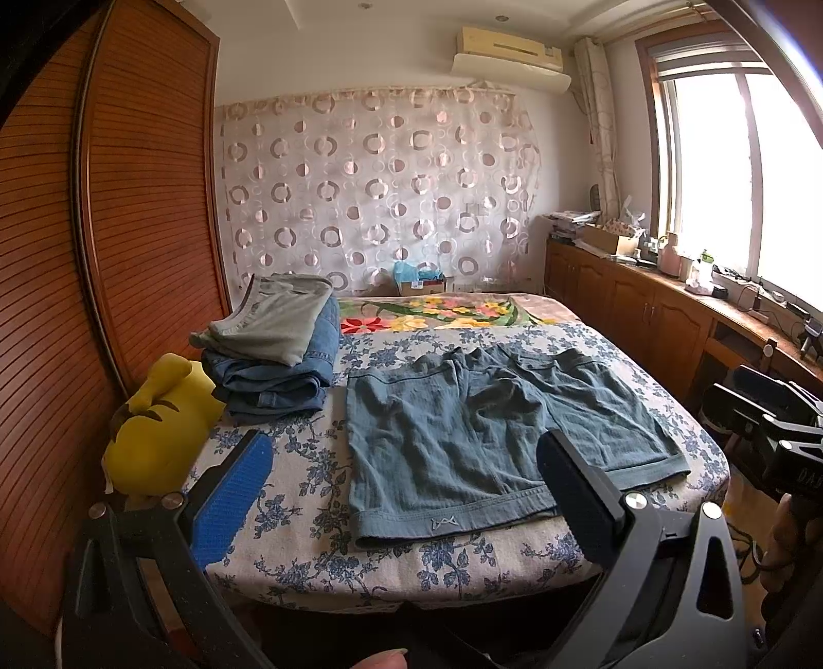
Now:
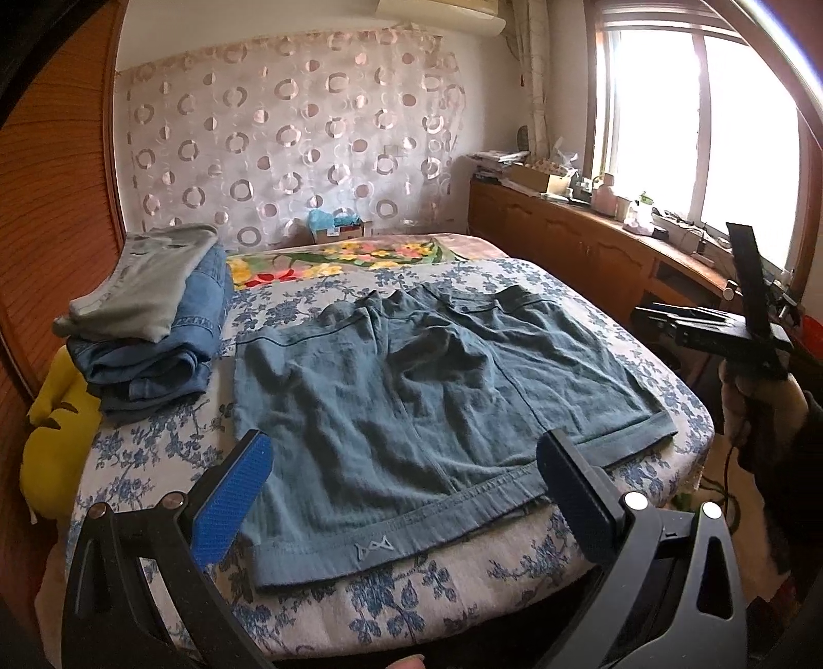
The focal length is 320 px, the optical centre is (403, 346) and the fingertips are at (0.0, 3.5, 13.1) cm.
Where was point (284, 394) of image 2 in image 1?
[387, 417]
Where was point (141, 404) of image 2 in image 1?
[266, 411]
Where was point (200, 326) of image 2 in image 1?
[325, 359]
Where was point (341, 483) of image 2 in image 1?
[426, 480]
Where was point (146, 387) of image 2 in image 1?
[274, 399]
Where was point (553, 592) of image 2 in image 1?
[573, 581]
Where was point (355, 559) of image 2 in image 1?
[430, 528]
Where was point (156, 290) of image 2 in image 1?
[291, 327]
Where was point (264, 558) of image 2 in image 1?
[367, 519]
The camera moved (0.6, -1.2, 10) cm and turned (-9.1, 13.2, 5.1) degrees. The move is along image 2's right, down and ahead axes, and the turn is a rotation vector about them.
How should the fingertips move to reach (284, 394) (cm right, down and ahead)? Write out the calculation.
In image 1: (387, 417)
Lens distortion: too large to triangulate
Estimated depth: about 26.0 cm
Right of the camera: about -10.3 cm
Down from the camera: about 4.1 cm
From the fingertips = (right, down, depth) - fingertips = (-10.3, 4.1, 26.0) - (0.0, 3.5, 13.1) = (-10.3, 0.6, 12.9) cm
If I closed now, would that point be between the fingertips? no
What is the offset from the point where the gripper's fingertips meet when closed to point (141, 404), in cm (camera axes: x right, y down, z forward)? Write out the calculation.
In image 1: (266, 411)
Lens distortion: too large to triangulate
Estimated depth: about 21.8 cm
Right of the camera: about -24.2 cm
Down from the camera: about 5.4 cm
From the fingertips = (right, down, depth) - fingertips = (-24.2, 5.4, 21.8) - (0.0, 3.5, 13.1) = (-24.2, 1.9, 8.7) cm
If I closed now, would that point be between the fingertips? no
